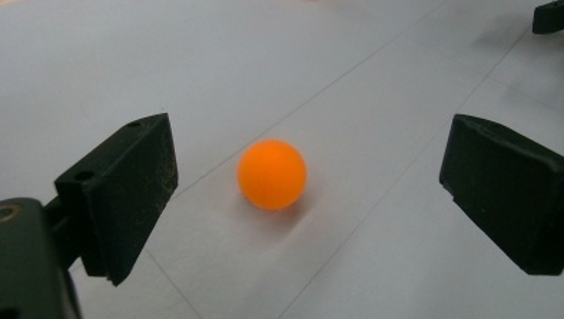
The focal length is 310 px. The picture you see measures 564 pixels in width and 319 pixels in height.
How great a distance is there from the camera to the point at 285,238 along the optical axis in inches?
7.04

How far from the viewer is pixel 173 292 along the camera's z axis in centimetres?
15.8

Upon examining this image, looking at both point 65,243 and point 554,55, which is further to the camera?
point 554,55

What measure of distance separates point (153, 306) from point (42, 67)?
22.5cm

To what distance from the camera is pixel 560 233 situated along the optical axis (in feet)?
0.206

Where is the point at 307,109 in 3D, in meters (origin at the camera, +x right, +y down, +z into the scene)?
(0.020, -0.039, 0.242)

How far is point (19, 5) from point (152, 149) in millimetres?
359

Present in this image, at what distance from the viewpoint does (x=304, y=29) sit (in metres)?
0.310

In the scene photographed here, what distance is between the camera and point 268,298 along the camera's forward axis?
159 mm

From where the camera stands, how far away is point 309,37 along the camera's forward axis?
30.2 centimetres

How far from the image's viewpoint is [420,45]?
30.8cm

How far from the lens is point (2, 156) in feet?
0.666

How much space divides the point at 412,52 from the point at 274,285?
255 millimetres

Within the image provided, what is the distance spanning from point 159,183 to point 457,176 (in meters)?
0.084

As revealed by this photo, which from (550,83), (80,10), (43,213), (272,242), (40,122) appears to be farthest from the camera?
(80,10)

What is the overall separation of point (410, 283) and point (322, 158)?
93 mm

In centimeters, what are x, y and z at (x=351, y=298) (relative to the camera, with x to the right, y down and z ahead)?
(3.6, 7.2, 16.1)

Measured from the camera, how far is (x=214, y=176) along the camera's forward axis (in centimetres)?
20.1

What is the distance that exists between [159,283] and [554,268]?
0.159 meters

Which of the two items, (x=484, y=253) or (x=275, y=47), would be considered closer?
(x=484, y=253)

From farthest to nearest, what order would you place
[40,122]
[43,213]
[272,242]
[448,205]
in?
[40,122]
[448,205]
[272,242]
[43,213]

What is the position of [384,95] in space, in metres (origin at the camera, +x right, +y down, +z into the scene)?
(0.086, -0.054, 0.259)
